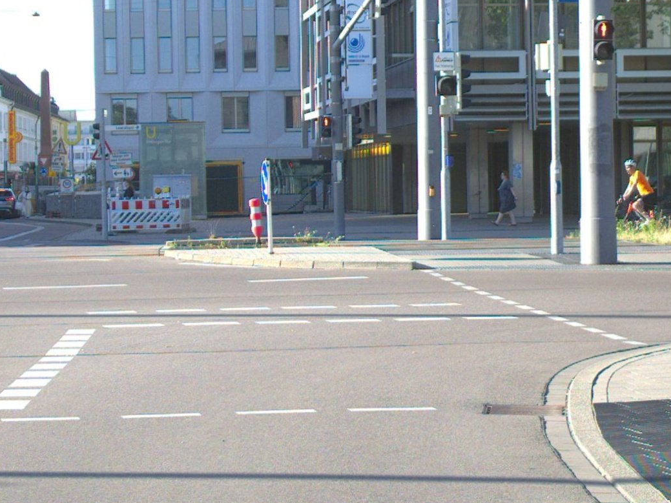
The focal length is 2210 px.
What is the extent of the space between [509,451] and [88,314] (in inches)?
427

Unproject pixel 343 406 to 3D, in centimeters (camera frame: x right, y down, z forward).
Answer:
(5, 96, 1383)

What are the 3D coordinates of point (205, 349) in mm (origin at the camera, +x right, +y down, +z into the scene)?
(-1075, 807, 18286)

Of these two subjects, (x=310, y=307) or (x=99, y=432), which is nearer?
(x=99, y=432)

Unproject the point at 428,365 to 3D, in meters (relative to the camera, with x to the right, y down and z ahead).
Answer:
(0.70, 0.85, 16.65)

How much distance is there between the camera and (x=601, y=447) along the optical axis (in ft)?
39.4

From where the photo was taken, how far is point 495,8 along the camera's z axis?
72.2m

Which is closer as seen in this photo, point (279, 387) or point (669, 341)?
point (279, 387)

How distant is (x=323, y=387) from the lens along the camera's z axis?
48.8ft

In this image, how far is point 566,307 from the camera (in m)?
22.8

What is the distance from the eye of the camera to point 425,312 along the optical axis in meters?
22.1

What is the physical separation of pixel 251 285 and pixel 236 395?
1157cm

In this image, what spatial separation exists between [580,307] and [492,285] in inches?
116

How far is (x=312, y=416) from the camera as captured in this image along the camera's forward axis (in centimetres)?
1336

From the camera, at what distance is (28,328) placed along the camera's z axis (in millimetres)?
20505

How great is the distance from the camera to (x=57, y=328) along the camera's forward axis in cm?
2052

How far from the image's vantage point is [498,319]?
2124cm

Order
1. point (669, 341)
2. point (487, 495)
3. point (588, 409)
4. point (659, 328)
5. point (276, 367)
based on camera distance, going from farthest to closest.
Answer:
point (659, 328), point (669, 341), point (276, 367), point (588, 409), point (487, 495)

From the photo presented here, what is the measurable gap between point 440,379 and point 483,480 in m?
4.68

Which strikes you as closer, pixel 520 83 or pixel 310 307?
pixel 310 307

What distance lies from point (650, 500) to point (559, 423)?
9.40 ft

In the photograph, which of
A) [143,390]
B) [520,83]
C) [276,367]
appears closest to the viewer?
[143,390]

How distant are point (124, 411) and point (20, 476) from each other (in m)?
2.86
